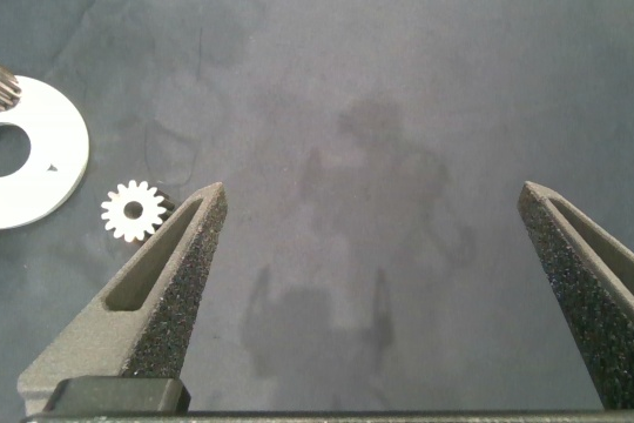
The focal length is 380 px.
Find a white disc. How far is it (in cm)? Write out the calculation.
Pixel: (9, 200)
Opposite edges: (22, 76), (22, 225)
Span in the image = 225 - 76 = 149 px
True span ≈ 13.4 cm
Depth = focal length · true span / span in the image = 380 · 13.4 / 149 = 34.2 cm
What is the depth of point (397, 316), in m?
0.35
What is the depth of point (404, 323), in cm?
34.7
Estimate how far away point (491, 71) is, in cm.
39.8
